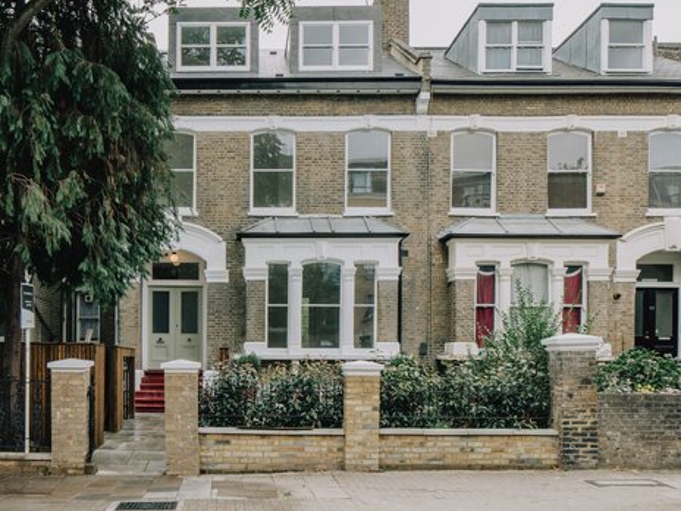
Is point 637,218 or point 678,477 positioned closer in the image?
point 678,477

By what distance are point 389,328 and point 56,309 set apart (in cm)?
912

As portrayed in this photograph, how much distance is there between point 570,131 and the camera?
18560mm

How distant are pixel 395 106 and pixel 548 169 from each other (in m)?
4.39

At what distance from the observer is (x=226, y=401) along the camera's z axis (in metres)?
10.7

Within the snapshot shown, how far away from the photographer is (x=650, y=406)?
10.8 meters

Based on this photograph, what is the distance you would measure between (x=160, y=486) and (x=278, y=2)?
736 centimetres

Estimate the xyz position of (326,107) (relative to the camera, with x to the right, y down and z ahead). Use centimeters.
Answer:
(-37, -388, 1830)

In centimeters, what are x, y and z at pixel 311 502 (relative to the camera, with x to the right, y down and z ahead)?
(-36, 311, 874)

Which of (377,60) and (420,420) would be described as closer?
(420,420)

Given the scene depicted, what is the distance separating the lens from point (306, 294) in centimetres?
1770

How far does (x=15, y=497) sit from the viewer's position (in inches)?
350

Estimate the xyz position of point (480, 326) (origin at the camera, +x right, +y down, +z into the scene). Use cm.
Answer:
(350, 178, 1749)

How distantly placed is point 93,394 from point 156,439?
1752 millimetres

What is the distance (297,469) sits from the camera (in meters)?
10.4

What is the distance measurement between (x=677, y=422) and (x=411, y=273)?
836 cm

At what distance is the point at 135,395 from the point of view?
54.2 feet

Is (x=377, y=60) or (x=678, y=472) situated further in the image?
(x=377, y=60)

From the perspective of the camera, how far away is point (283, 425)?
35.2ft

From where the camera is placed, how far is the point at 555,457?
10766mm

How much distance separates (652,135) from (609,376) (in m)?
9.46
